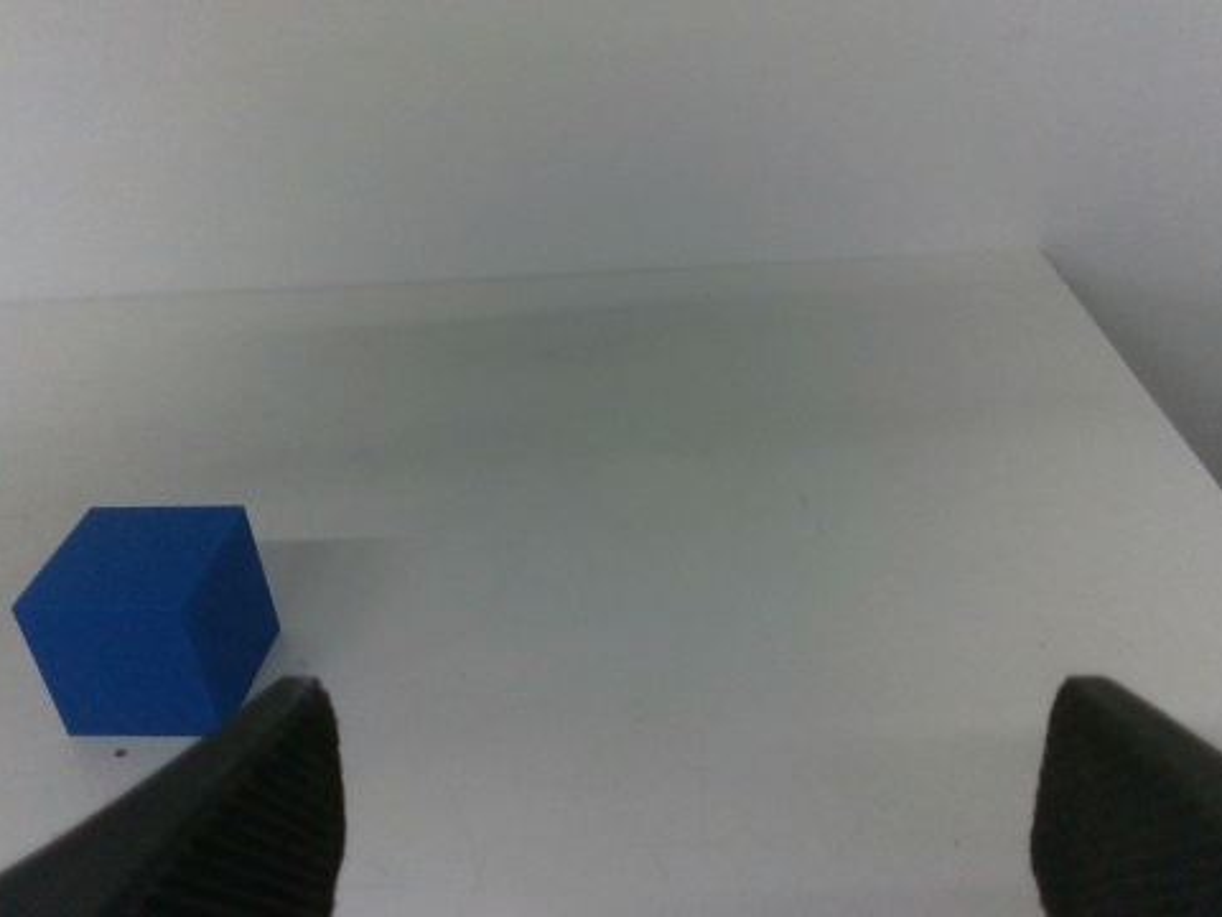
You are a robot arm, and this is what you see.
Give your best guess for how wide the blue cube located at [148, 620] is. [centimetres] Answer: About 7.6 cm across.
